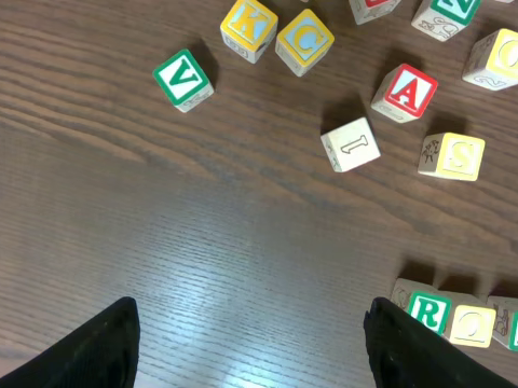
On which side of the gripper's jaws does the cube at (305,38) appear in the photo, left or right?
right
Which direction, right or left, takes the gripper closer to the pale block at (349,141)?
right
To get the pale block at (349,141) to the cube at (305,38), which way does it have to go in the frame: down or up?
up
